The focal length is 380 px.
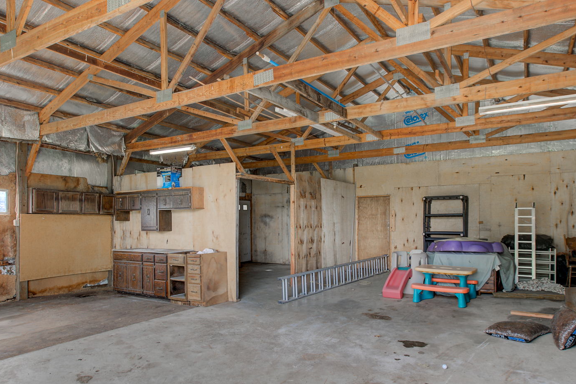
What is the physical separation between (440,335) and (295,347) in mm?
2033

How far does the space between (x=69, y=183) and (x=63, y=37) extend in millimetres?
5761

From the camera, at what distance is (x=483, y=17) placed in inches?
148

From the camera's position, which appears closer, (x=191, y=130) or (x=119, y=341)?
(x=119, y=341)

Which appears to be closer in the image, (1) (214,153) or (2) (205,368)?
(2) (205,368)

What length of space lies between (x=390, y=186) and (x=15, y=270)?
31.8 feet

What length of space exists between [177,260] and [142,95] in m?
3.23

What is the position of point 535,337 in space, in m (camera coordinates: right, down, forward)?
(3.21, 1.90, 4.73)

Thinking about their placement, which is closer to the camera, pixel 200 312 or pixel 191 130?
pixel 200 312

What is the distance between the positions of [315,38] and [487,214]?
21.8 feet

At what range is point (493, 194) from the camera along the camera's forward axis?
10098mm

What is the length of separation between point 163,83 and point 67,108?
3.52 metres

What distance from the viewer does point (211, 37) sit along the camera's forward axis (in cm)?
650

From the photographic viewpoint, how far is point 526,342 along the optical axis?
4611 millimetres

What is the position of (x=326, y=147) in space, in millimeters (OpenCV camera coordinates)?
(1171, -1280, 11548)

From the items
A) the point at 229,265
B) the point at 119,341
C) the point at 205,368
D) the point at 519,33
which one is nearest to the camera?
the point at 205,368

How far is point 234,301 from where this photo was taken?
730 cm

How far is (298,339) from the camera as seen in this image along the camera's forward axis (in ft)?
15.9

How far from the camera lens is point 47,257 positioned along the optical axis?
8.16 meters

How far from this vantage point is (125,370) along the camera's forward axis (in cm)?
391

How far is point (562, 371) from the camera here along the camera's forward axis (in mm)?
3723

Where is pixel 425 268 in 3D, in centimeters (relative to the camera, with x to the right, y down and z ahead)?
(266, 149, 720)

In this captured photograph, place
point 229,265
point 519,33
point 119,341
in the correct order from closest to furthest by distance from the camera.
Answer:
1. point 119,341
2. point 519,33
3. point 229,265
